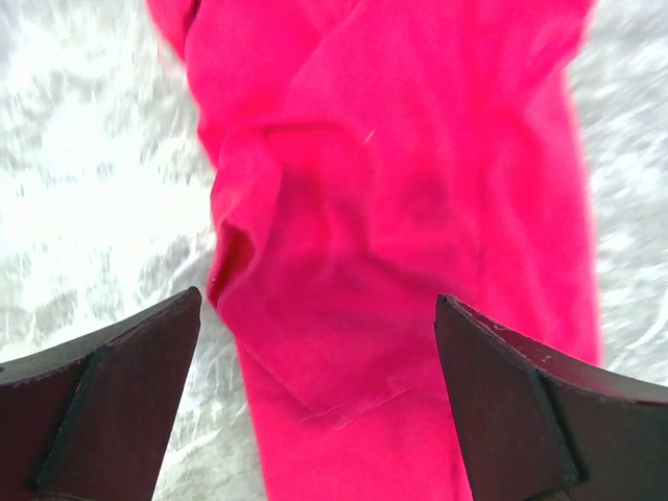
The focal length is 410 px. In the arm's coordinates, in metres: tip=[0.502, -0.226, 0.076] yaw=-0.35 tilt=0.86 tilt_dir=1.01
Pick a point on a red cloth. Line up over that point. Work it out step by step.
Red cloth: pixel (390, 140)
Going straight down, the gripper lands at: (297, 285)
Error right in the image ≈ 0.042 m
Error up in the image ≈ 0.069 m
Image right, in the arm's axes = (cos(yaw), sin(yaw)) = (cos(-0.35), sin(-0.35)) = (0.939, -0.343)
Image up, in the arm's axes = (-sin(yaw), cos(yaw)) = (0.343, 0.939)
Move = error right × image right + error up × image up = 0.042 × (0.939, -0.343) + 0.069 × (0.343, 0.939) = (0.063, 0.050) m
New position = tip + move = (0.502, -0.226) + (0.063, 0.050) = (0.565, -0.176) m
Length of the move = √(0.063² + 0.050²) = 0.080 m
Lined up already (within 0.02 m)? 0.080 ≥ 0.02, so no
